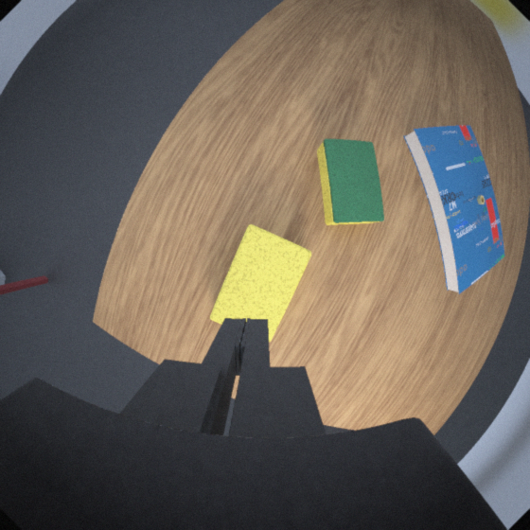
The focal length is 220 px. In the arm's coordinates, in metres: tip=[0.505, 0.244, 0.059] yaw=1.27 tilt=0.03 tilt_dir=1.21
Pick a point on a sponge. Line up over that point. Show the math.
Sponge: at (261, 278)
Going straight down, the gripper lands at: (250, 294)
Error right in the picture ≈ 0.011 m
Error up in the picture ≈ 0.016 m
Picture right, in the arm's axes = (cos(yaw), sin(yaw)) = (cos(1.27), sin(1.27)) = (0.296, 0.955)
Picture up, in the arm's axes = (-sin(yaw), cos(yaw)) = (-0.955, 0.296)
Move = error right × picture right + error up × picture up = 0.011 × (0.296, 0.955) + 0.016 × (-0.955, 0.296) = (-0.012, 0.015) m
New position = tip + move = (0.505, 0.244) + (-0.012, 0.015) = (0.493, 0.259) m
Distance to move = √((-0.012)² + 0.015²) = 0.019 m
Lined up before the move (within 0.02 m)? 0.019 < 0.02, so yes
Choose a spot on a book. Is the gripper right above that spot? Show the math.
Book: at (456, 202)
Going straight down, the gripper lands at: (250, 294)
Error right in the picture ≈ 0.276 m
Error up in the picture ≈ 0.119 m
Picture right, in the arm's axes = (cos(yaw), sin(yaw)) = (cos(1.27), sin(1.27)) = (0.296, 0.955)
Picture up, in the arm's axes = (-sin(yaw), cos(yaw)) = (-0.955, 0.296)
Move = error right × picture right + error up × picture up = 0.276 × (0.296, 0.955) + 0.119 × (-0.955, 0.296) = (-0.032, 0.299) m
New position = tip + move = (0.505, 0.244) + (-0.032, 0.299) = (0.473, 0.543) m
Distance to move = √((-0.032)² + 0.299²) = 0.301 m
Lined up (within 0.02 m)? 0.301 ≥ 0.02, so no
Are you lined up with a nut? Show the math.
Nut: at (481, 200)
Going straight down, the gripper lands at: (250, 294)
Error right in the picture ≈ 0.346 m
Error up in the picture ≈ 0.134 m
Picture right, in the arm's axes = (cos(yaw), sin(yaw)) = (cos(1.27), sin(1.27)) = (0.296, 0.955)
Picture up, in the arm's axes = (-sin(yaw), cos(yaw)) = (-0.955, 0.296)
Move = error right × picture right + error up × picture up = 0.346 × (0.296, 0.955) + 0.134 × (-0.955, 0.296) = (-0.026, 0.370) m
New position = tip + move = (0.505, 0.244) + (-0.026, 0.370) = (0.479, 0.614) m
Distance to move = √((-0.026)² + 0.370²) = 0.371 m
Lined up (within 0.02 m)? 0.371 ≥ 0.02, so no
